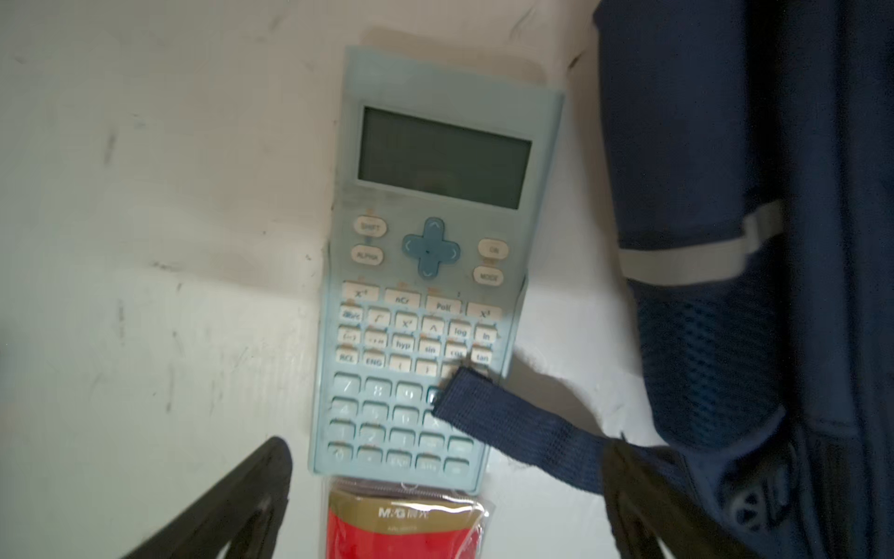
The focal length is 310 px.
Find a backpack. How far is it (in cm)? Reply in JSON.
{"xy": [746, 94], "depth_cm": 9.8}
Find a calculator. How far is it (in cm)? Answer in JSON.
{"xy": [445, 134], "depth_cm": 11.1}
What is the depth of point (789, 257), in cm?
10.6
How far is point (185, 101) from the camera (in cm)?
11.7
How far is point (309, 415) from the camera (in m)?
0.15
